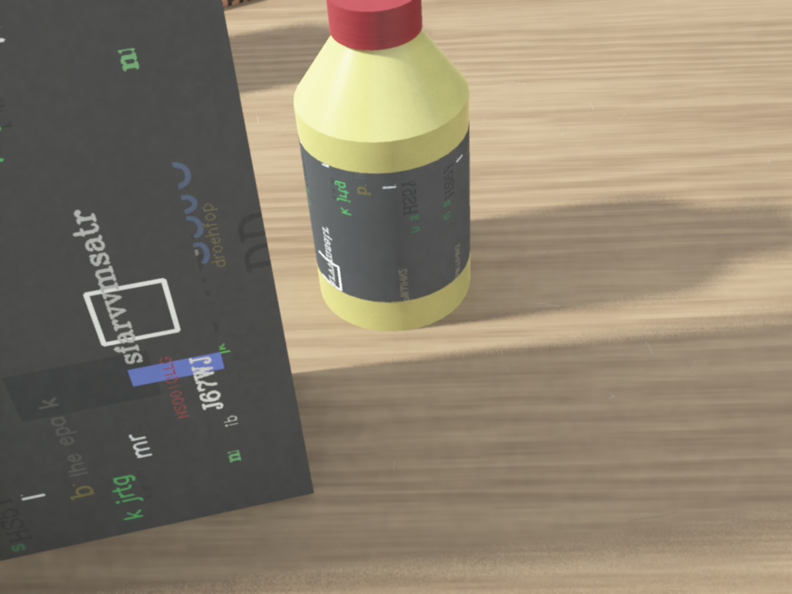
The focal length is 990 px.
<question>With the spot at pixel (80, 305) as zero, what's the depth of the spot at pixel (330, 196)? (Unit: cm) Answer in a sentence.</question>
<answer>The spot at pixel (330, 196) is farther from the camera than the spot at pixel (80, 305) by 9 centimetres.</answer>
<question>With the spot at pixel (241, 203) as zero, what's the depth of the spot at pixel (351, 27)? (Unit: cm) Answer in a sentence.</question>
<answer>The spot at pixel (351, 27) is farther from the camera than the spot at pixel (241, 203) by 7 centimetres.</answer>
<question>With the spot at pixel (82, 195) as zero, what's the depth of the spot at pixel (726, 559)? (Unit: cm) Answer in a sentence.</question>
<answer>The spot at pixel (726, 559) is farther from the camera than the spot at pixel (82, 195) by 7 centimetres.</answer>
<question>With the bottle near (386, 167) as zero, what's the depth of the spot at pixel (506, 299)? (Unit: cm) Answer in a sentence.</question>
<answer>The spot at pixel (506, 299) is farther from the camera than the bottle near (386, 167) by 6 centimetres.</answer>
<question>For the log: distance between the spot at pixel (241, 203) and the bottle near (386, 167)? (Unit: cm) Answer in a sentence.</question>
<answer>Measured in 3D, the distance from the spot at pixel (241, 203) to the bottle near (386, 167) is 9 centimetres.</answer>
